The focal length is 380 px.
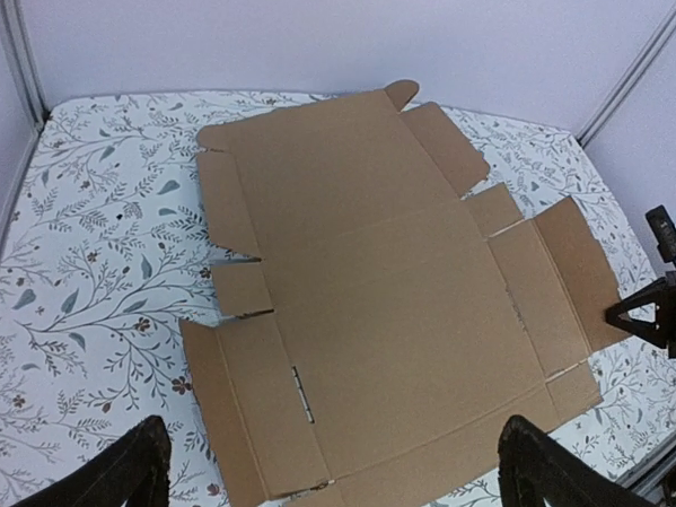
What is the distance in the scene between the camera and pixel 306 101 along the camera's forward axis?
0.60 m

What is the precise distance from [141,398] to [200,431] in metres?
0.07

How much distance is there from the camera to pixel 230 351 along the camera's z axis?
0.36 metres

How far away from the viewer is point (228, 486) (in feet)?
0.87

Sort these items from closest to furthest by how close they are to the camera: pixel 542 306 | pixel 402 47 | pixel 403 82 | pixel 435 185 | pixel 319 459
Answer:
1. pixel 319 459
2. pixel 542 306
3. pixel 435 185
4. pixel 403 82
5. pixel 402 47

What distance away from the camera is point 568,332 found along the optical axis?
378 mm

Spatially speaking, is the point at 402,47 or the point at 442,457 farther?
the point at 402,47

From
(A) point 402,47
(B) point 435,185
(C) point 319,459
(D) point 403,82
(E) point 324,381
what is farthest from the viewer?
(A) point 402,47

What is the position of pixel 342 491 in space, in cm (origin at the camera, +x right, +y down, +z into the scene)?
(0.5, 22.5, 31.6)

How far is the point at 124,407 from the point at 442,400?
31.6 cm

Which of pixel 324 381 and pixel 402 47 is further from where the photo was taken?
pixel 402 47

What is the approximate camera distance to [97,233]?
0.39m

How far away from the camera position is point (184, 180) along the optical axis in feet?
1.52

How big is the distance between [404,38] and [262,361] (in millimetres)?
526

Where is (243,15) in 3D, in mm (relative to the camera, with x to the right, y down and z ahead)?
(-136, -342, 469)

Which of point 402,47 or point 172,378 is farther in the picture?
point 402,47

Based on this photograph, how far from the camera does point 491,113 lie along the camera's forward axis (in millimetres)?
734

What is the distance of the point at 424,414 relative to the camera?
0.36m

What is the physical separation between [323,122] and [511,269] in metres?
0.32

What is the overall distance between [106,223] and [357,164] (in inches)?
12.72

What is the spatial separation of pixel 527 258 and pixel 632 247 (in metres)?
0.45

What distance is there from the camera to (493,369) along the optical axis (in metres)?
0.38

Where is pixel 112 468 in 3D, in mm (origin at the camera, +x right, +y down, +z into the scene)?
(-53, 51, 70)
